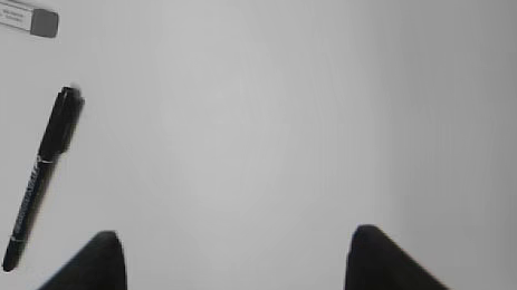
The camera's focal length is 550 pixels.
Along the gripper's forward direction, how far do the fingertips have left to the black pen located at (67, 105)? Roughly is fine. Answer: 22 centimeters.
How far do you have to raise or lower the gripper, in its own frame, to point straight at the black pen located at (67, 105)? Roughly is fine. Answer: 4 centimeters down.
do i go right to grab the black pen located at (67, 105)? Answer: No.
